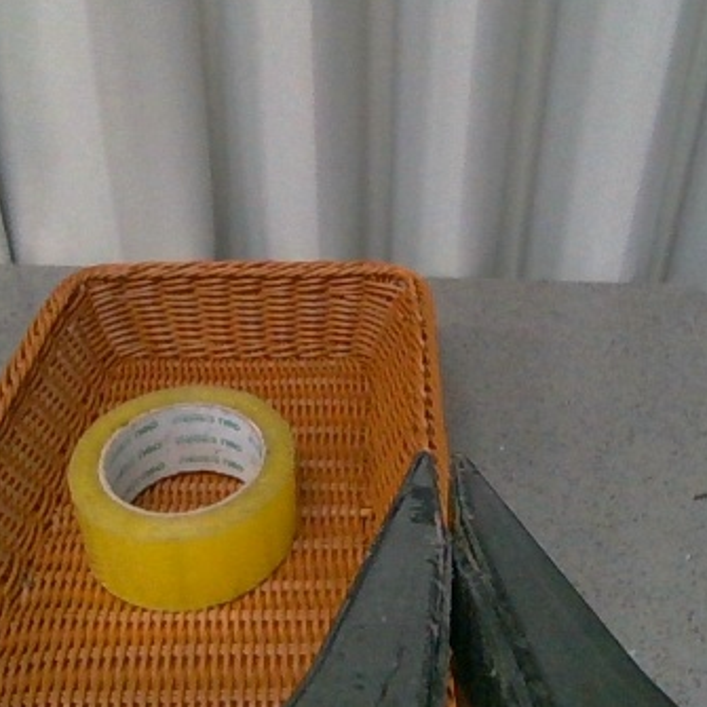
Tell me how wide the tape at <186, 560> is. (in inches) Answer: The real width of the tape at <186, 560> is roughly 4.0 inches.
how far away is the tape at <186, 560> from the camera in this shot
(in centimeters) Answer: The distance from the camera to the tape at <186, 560> is 37.5 centimeters.
